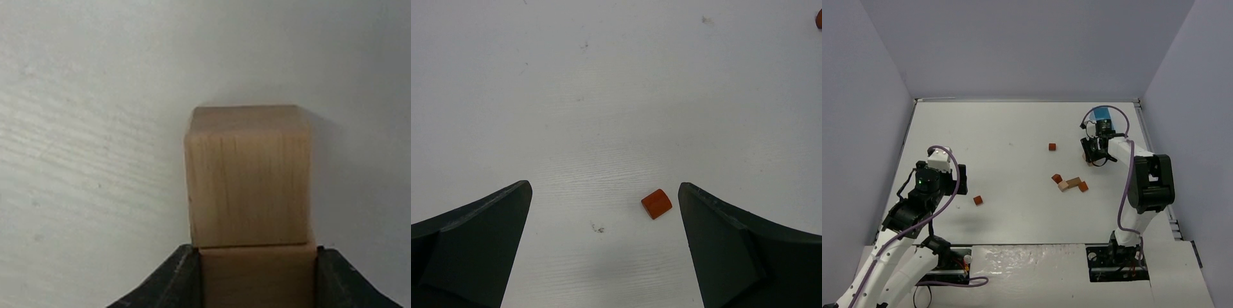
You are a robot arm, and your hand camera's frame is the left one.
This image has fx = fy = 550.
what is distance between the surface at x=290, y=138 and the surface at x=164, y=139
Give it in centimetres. approx. 4.4 cm
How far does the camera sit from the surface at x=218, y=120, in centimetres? approx. 14.0 cm
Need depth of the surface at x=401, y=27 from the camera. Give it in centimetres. approx. 14.6 cm
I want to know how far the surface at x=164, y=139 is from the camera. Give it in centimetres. approx. 15.7 cm
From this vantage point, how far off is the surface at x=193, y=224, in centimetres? approx. 13.4 cm
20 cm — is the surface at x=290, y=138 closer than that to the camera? yes
